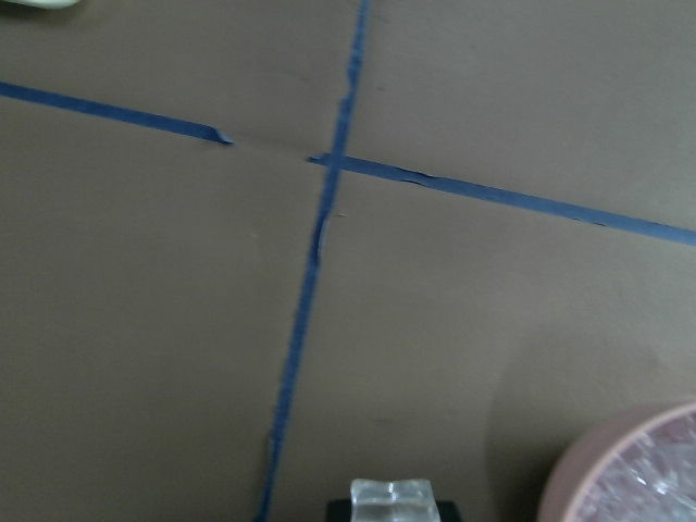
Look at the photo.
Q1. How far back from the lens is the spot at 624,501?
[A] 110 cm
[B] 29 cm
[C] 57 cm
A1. B

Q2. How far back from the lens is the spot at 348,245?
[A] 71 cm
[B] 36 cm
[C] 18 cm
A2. B

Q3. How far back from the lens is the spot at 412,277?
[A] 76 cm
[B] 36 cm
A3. B

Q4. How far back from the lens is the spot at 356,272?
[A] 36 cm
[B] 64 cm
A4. A

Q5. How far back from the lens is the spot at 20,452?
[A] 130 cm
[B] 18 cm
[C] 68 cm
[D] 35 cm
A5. D

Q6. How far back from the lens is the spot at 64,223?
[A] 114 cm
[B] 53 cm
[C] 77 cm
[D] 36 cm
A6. D

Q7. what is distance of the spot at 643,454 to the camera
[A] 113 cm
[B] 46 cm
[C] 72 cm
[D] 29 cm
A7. D

